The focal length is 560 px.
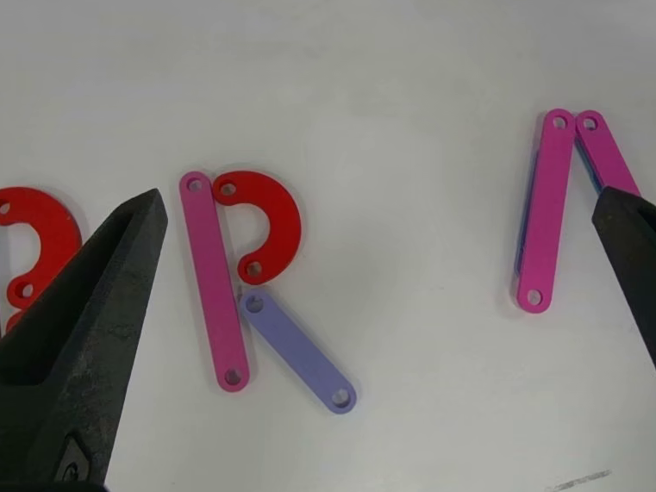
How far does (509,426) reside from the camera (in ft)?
1.042

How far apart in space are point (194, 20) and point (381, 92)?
0.437ft

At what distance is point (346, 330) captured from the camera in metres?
0.326

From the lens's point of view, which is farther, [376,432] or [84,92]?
[84,92]

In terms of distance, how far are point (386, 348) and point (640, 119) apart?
23.3 cm

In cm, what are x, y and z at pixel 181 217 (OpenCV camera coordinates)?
(-8.7, -1.7, 33.5)

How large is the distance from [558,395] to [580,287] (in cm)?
6.7

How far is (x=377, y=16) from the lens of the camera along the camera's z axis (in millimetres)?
375

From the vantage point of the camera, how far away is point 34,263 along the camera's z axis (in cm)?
32.3

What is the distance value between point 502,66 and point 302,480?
0.951 ft

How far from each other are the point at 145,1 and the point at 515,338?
32.2 centimetres

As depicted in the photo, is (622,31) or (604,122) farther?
(622,31)

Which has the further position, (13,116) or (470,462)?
(13,116)

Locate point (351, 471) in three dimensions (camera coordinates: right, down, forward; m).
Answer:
(0.013, 0.124, 0.309)

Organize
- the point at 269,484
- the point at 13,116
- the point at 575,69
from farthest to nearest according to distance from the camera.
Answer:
the point at 575,69
the point at 13,116
the point at 269,484

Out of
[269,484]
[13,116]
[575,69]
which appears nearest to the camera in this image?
[269,484]

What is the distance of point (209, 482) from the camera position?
305 millimetres

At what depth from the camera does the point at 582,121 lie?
35.3 centimetres

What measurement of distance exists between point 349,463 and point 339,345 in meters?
0.064

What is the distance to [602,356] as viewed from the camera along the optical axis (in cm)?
32.8

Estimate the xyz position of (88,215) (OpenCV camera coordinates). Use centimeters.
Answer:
(-14.1, -1.8, 33.1)

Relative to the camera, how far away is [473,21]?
1.242ft

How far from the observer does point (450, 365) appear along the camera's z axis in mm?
324
